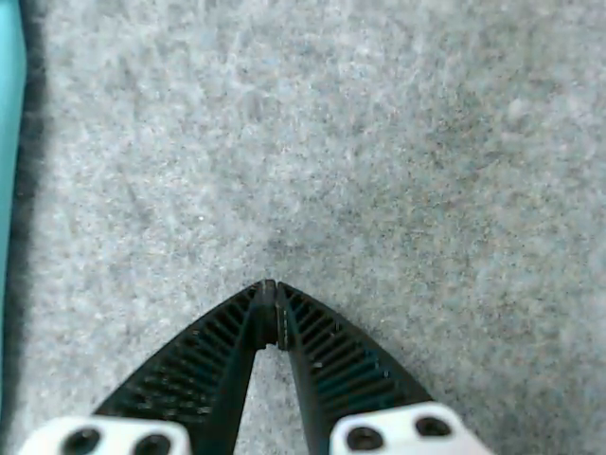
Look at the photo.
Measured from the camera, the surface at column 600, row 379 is 130 millimeters away.
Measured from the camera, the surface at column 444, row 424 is 76 millimeters away.
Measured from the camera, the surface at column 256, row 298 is 119 millimeters away.
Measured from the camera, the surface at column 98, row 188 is 134 millimeters away.
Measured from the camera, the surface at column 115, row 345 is 133 millimeters away.
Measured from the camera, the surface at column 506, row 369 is 131 millimeters away.
